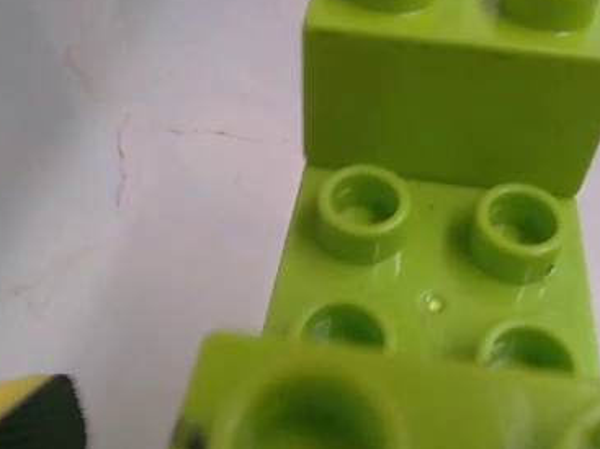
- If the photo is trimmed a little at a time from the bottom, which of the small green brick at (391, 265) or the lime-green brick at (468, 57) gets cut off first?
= the small green brick
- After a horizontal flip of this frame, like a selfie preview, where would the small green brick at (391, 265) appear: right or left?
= left
